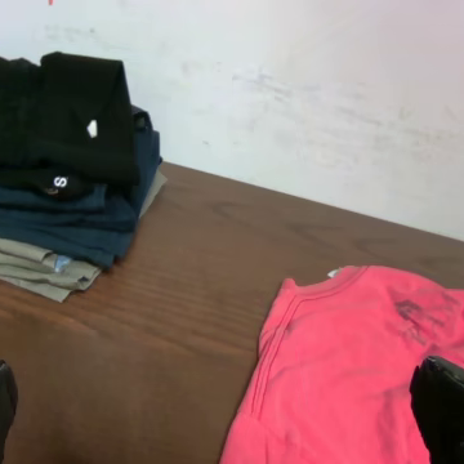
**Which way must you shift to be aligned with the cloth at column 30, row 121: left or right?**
Left

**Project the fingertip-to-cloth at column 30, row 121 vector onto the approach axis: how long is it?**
30.2 centimetres

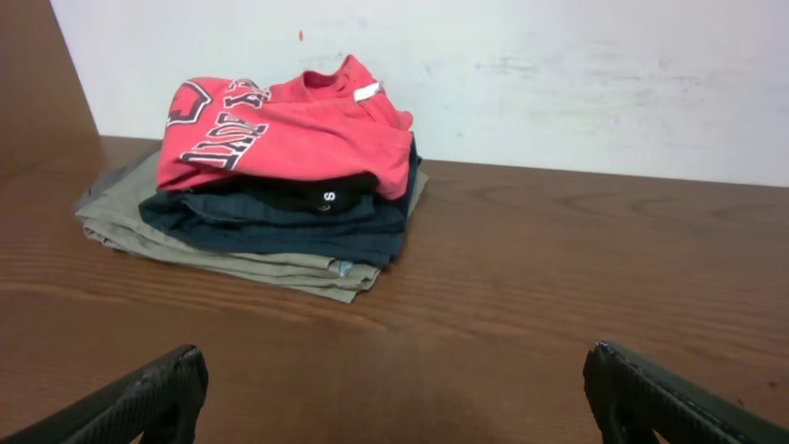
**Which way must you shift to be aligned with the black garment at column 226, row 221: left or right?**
Left

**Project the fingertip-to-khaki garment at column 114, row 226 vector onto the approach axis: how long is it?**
26.4 centimetres

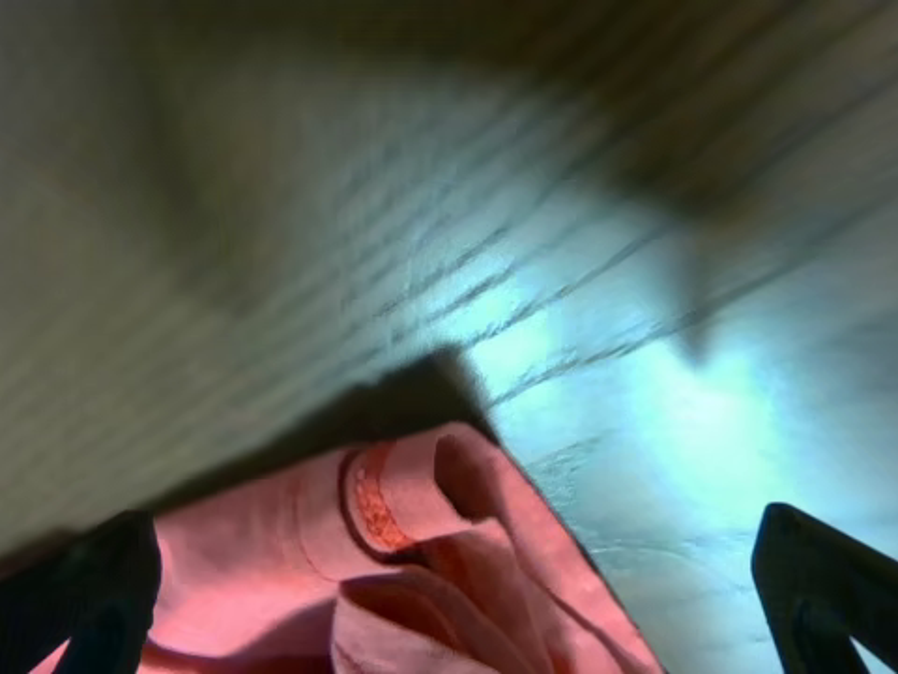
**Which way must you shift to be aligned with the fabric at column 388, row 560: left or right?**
Left

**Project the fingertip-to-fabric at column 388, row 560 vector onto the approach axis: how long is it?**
2.0 centimetres

